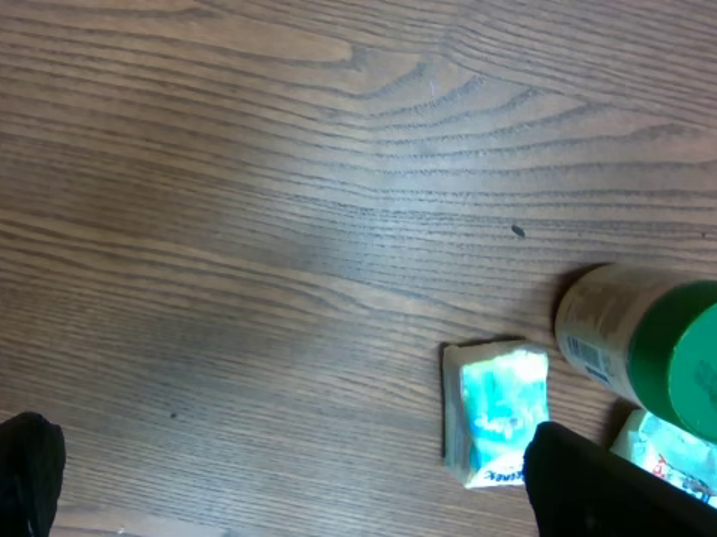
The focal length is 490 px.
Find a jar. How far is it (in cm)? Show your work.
Pixel: (660, 329)
Endpoints: (655, 412), (682, 275)
Size in the image = sqrt((682 - 655)^2 + (412 - 275)^2) = 140 px
Real size ≈ 6.1 cm
Depth = focal length * real size / size in the image = 490 * 6.1 / 140 = 21.4 cm
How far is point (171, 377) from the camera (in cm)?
27.5
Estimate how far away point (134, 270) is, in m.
0.266
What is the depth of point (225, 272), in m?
0.267
